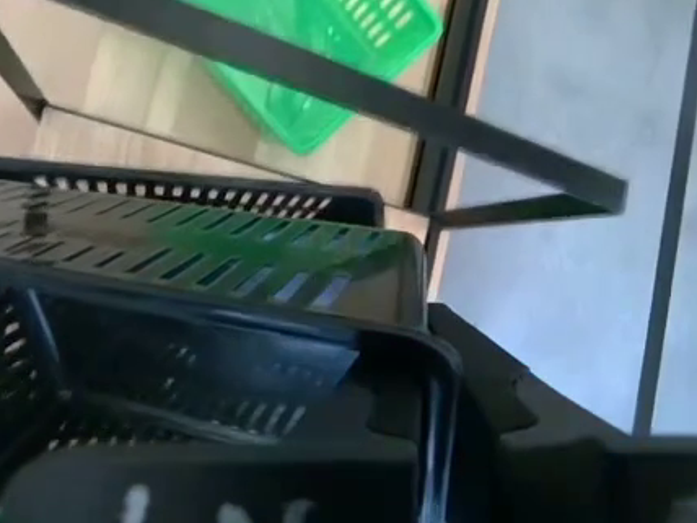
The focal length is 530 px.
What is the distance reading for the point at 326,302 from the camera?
92 millimetres

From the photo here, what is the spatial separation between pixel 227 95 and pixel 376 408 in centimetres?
26.2

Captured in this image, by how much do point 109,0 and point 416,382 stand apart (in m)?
0.105

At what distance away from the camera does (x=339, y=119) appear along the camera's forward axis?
0.857ft

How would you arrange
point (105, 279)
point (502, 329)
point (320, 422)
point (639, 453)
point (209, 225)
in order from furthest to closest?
point (502, 329) > point (209, 225) > point (105, 279) > point (320, 422) > point (639, 453)

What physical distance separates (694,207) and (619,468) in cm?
175.2

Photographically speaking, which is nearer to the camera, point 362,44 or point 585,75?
point 362,44

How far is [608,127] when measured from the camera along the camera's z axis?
1367mm

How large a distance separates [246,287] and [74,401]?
125 millimetres

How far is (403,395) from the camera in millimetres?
71

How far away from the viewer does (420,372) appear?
81 millimetres

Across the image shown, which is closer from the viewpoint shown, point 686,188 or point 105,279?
point 105,279

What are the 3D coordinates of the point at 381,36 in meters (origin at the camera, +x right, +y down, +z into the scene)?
(0.020, -0.134, 0.312)

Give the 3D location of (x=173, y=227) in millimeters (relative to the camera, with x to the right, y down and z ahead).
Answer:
(-41, -8, 126)

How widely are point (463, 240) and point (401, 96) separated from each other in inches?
43.60

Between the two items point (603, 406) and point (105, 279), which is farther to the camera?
point (603, 406)

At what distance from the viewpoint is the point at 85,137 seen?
0.236 meters

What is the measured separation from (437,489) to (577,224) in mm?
1385

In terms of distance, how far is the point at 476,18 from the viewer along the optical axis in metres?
0.327

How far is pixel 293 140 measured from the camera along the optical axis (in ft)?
0.840

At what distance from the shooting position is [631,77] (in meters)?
1.393

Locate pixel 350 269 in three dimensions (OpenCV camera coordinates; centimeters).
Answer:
(0.1, 0.2, 10.8)

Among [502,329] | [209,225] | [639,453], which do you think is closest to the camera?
[639,453]
